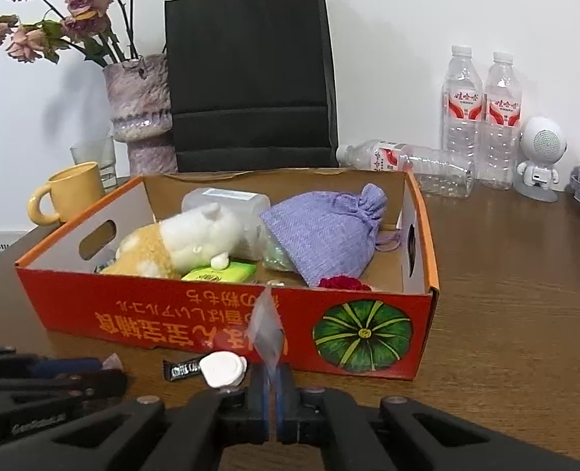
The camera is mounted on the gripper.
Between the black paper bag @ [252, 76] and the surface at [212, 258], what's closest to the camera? the surface at [212, 258]
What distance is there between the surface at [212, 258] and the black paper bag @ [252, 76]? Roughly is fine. roughly 34 centimetres
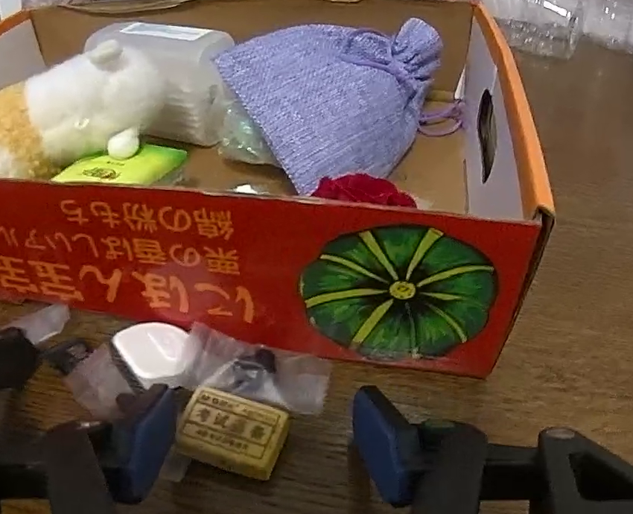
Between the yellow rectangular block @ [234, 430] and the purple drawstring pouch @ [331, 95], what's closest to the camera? the yellow rectangular block
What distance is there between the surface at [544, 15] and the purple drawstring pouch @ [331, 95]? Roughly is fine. roughly 28 centimetres
